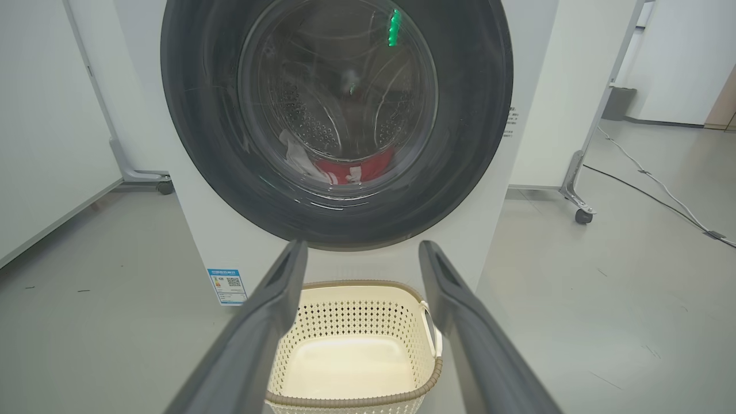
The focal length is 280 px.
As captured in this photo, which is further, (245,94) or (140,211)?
(140,211)

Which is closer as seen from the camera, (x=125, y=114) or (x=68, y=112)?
(x=68, y=112)

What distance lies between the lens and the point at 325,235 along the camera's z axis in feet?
1.578

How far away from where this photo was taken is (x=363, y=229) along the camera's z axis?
0.478 m

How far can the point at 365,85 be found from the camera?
44.5 cm

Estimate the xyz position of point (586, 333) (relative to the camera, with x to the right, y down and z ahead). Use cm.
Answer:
(50.7, 25.3, 63.7)

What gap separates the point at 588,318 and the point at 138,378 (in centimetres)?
100.0

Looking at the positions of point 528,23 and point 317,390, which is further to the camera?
point 317,390

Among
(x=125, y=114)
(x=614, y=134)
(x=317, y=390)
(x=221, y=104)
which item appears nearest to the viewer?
(x=221, y=104)

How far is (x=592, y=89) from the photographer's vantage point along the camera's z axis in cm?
92.7

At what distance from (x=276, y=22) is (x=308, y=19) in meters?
0.045

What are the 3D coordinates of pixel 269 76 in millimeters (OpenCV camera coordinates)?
(-151, -228, 428)

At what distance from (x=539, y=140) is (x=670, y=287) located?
2.009ft

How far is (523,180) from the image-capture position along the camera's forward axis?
115.0 centimetres

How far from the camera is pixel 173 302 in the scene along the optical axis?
69.1 centimetres

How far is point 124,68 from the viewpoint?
941 millimetres

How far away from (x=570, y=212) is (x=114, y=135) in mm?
1866

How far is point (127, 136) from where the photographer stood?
1086 millimetres

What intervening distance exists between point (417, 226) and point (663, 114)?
3.641 metres

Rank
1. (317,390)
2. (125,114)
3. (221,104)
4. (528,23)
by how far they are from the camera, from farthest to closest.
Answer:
(125,114), (317,390), (221,104), (528,23)

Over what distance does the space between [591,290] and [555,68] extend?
707 mm

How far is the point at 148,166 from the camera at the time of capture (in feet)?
3.830

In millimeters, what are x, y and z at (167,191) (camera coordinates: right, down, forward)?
(-864, -142, 1197)
